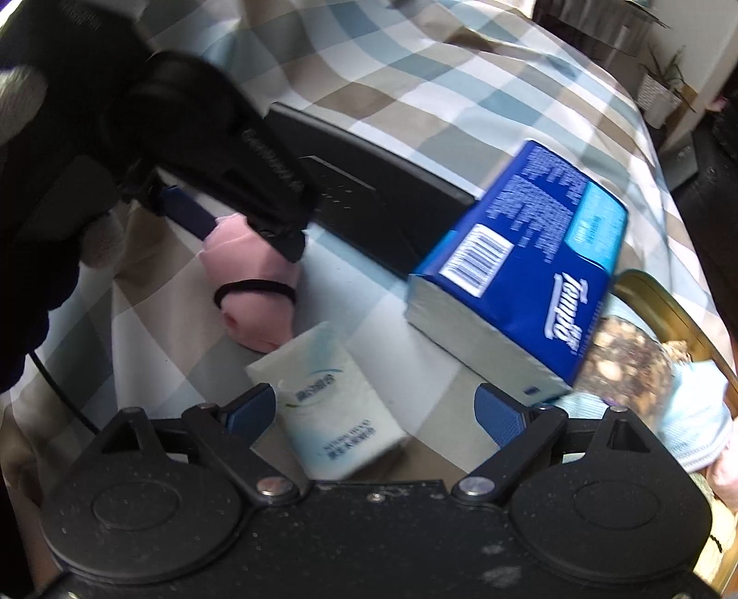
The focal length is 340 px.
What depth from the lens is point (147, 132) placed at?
0.077 m

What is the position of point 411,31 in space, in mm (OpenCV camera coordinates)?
(49, -397, 383)

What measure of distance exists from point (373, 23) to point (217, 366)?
0.467 m

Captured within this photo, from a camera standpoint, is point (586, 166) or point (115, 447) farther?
point (586, 166)

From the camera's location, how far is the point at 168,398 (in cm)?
17.5

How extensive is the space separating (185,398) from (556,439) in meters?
0.191

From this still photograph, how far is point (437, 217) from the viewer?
187 mm

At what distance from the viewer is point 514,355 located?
15.0 centimetres

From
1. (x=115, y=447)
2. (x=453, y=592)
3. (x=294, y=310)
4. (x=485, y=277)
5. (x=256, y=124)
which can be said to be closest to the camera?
(x=453, y=592)

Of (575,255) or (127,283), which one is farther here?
(127,283)

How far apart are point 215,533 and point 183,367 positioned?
172 mm

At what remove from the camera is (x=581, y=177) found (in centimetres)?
19.8

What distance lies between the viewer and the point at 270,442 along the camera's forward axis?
17.1 cm

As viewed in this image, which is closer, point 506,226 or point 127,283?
point 506,226

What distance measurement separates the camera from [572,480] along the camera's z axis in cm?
5.2

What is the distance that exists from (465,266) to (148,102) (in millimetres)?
142

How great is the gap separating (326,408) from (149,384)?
0.393ft

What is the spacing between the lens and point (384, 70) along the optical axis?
0.338 meters

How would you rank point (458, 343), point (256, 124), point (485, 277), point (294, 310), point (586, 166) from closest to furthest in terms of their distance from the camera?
point (256, 124) → point (485, 277) → point (458, 343) → point (294, 310) → point (586, 166)

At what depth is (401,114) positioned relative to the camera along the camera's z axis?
29.7cm

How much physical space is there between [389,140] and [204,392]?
0.807ft

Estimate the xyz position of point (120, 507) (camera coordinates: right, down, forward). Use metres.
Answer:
(-0.045, 0.036, 0.040)

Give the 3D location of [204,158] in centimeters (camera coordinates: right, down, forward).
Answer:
(-5.3, -4.5, 8.9)
